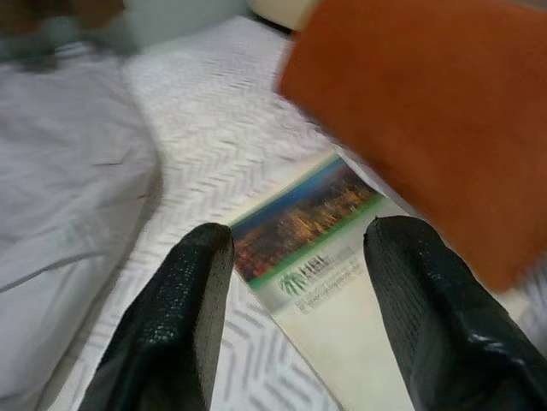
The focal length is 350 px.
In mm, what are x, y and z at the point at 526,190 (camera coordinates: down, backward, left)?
(-14, -296, -219)

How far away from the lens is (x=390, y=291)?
8.4cm

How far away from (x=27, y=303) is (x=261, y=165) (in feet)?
1.031

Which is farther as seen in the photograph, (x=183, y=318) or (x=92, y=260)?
(x=92, y=260)

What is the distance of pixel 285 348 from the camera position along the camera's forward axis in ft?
1.013

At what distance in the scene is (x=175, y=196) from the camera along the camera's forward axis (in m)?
0.472

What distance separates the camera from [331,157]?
0.485 meters

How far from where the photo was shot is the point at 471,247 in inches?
13.38

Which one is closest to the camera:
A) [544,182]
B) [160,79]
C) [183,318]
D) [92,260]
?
[183,318]

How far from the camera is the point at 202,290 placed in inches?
2.63

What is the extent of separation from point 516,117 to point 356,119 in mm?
182

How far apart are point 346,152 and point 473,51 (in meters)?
0.191

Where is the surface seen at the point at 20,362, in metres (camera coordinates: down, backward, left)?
(0.126, -0.274, 0.207)

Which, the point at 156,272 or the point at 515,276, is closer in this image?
the point at 156,272

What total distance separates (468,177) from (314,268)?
17.8 centimetres

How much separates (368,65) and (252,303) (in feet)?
1.051

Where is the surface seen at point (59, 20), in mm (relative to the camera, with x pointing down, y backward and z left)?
(-441, -799, 515)

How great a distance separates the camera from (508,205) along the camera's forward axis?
307 mm

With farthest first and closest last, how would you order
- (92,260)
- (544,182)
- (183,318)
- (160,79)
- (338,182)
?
(160,79)
(338,182)
(92,260)
(544,182)
(183,318)

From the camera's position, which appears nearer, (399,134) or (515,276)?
(515,276)

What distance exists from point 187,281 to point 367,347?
0.915 feet

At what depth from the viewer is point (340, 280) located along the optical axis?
35.0 centimetres

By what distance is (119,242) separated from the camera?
385 millimetres
